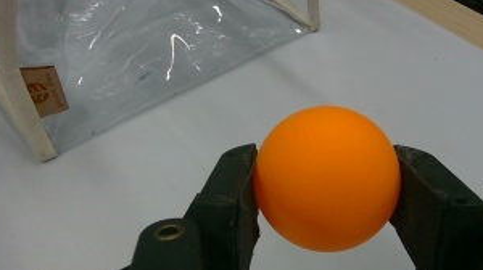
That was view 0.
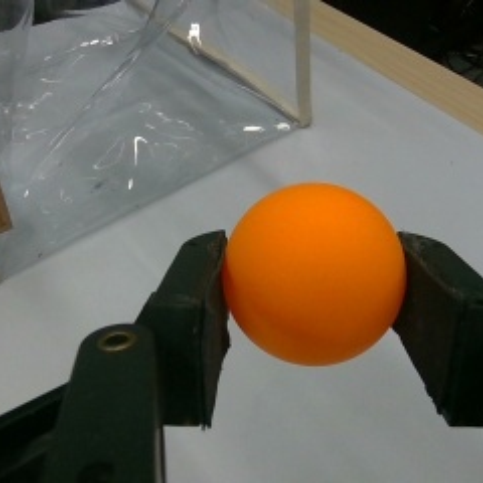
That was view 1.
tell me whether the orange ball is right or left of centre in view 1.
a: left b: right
b
